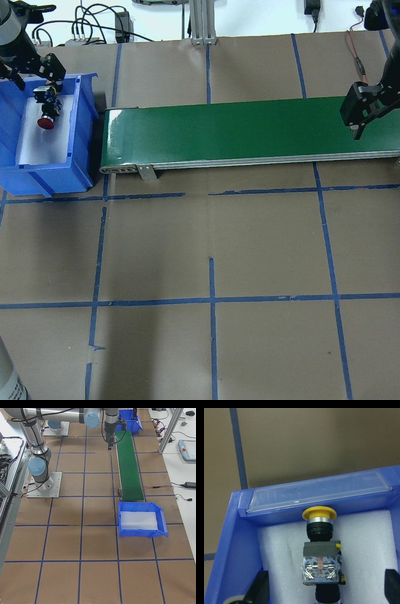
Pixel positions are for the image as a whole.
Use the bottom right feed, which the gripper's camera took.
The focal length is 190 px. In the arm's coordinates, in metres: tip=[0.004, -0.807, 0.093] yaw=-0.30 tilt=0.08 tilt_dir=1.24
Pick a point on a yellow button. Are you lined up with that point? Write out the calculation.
Yellow button: at (320, 544)
Where the gripper would land: (323, 562)
Offset right in the picture ≈ -0.002 m
Offset up in the picture ≈ 0.018 m
Picture right, in the arm's axes = (cos(yaw), sin(yaw)) = (cos(-0.30), sin(-0.30)) = (0.955, -0.296)
Picture up, in the arm's axes = (-sin(yaw), cos(yaw)) = (0.296, 0.955)
Move = offset right × picture right + offset up × picture up = -0.002 × (0.955, -0.296) + 0.018 × (0.296, 0.955) = (0.003, 0.018) m
Target = tip + move = (0.004, -0.807) + (0.003, 0.018) = (0.007, -0.789) m
Length of the move = √(0.003² + 0.018²) = 0.018 m
Lined up (within 0.02 m)? 0.018 < 0.02, so yes
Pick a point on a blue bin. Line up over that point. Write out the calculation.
Blue bin: at (222, 567)
Where the gripper would land: (323, 562)
Offset right in the picture ≈ -0.089 m
Offset up in the picture ≈ 0.006 m (measured in the arm's xy plane; from this camera angle, the point appears below the landing spot)
Picture right, in the arm's axes = (cos(yaw), sin(yaw)) = (cos(-0.30), sin(-0.30)) = (0.955, -0.296)
Picture up, in the arm's axes = (-sin(yaw), cos(yaw)) = (0.296, 0.955)
Move = offset right × picture right + offset up × picture up = -0.089 × (0.955, -0.296) + 0.006 × (0.296, 0.955) = (-0.083, 0.032) m
Target = tip + move = (0.004, -0.807) + (-0.083, 0.032) = (-0.079, -0.775) m
Length of the move = √((-0.083)² + 0.032²) = 0.089 m
Lined up to begin with (within 0.02 m)? 0.089 ≥ 0.02, so no
